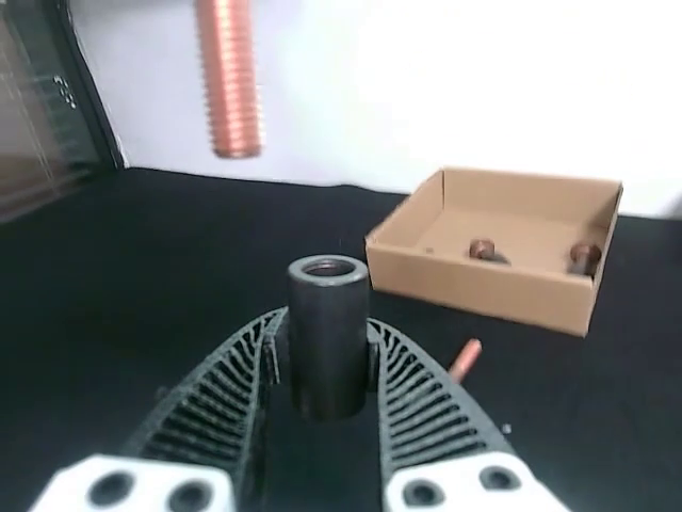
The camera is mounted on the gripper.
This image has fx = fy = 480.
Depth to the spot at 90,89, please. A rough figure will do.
26 inches

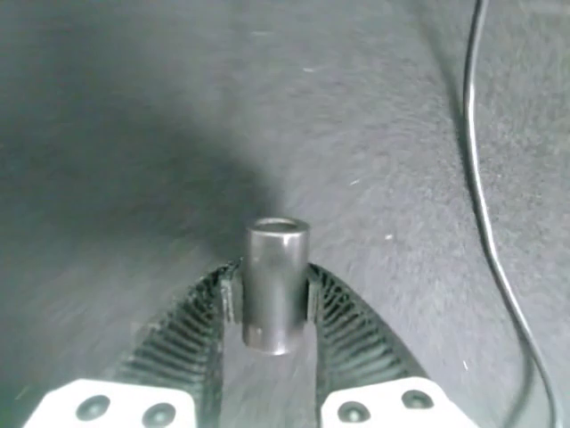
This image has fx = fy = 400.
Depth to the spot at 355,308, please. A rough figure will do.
4 inches

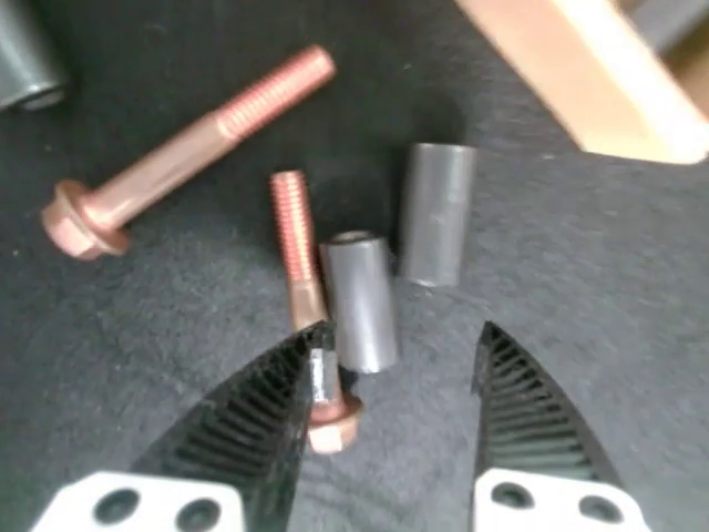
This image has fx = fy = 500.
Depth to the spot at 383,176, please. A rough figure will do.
6 inches

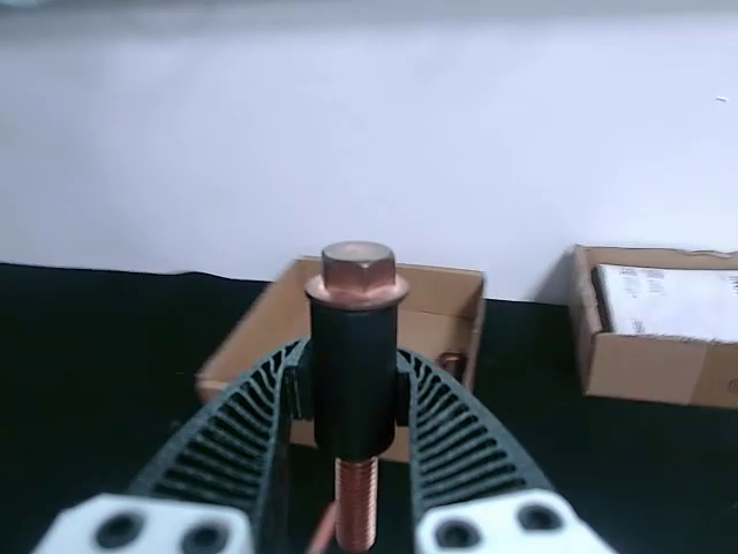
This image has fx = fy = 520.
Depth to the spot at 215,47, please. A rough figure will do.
15 inches

